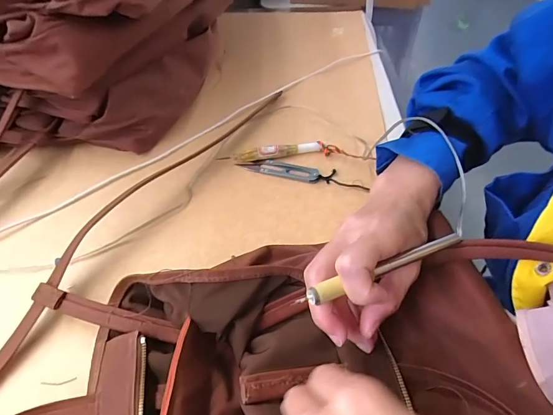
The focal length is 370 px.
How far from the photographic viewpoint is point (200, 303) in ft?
0.87

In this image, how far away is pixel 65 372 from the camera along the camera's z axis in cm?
29.5

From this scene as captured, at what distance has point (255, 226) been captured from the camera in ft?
1.27

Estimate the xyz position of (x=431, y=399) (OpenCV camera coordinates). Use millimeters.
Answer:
(104, 129, 247)

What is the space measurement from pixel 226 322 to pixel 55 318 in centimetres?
15.8

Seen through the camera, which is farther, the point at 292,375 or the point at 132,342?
the point at 132,342

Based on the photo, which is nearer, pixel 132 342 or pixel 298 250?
pixel 132 342

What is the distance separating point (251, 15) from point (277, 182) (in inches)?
16.82

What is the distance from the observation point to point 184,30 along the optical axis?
1.626 ft

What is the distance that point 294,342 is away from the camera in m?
0.26

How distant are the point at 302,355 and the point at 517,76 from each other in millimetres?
302

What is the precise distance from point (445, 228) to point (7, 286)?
400mm

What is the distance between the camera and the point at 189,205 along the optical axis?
0.41 metres

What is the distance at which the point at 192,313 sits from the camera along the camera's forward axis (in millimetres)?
261

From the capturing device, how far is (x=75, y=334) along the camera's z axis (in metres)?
0.31

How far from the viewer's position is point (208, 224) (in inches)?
15.44

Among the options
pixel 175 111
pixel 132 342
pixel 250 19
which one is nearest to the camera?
pixel 132 342

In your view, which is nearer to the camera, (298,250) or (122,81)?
(298,250)

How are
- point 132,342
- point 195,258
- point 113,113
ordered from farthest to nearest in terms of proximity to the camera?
point 113,113
point 195,258
point 132,342

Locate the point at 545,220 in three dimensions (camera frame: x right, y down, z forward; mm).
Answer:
(170, 8, 233)

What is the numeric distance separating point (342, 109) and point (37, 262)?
1.321 feet

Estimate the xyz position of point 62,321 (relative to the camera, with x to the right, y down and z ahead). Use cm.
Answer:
(-18.0, 9.5, 30.9)

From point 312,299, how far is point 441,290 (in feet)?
0.37
